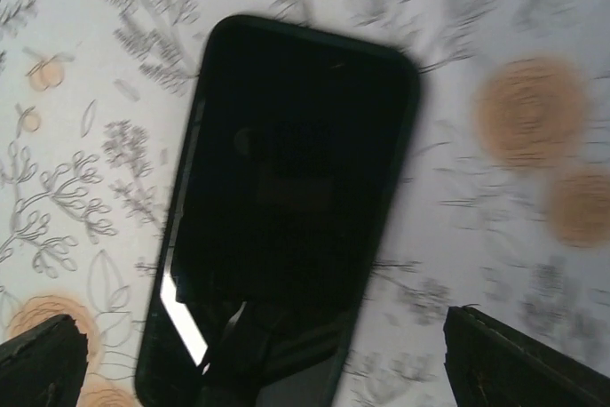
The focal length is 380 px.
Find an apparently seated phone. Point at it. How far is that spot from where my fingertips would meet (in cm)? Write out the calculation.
Where the fingertips would meet: pixel (266, 333), depth: about 9.5 cm
Apparently seated phone: pixel (305, 100), depth: about 13.7 cm
Ahead = object depth - fingertip depth = 13.7 - 9.5 = 4.2 cm
Right of the fingertips: about 1.5 cm
Down from the fingertips: about -6.9 cm
Straight-line distance = sqrt(ahead^2 + right^2 + down^2) = sqrt(4.2^2 + 1.5^2 + (-6.9)^2) = 8.2 cm
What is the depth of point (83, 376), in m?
0.10
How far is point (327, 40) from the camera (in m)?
0.13
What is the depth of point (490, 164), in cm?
13.7
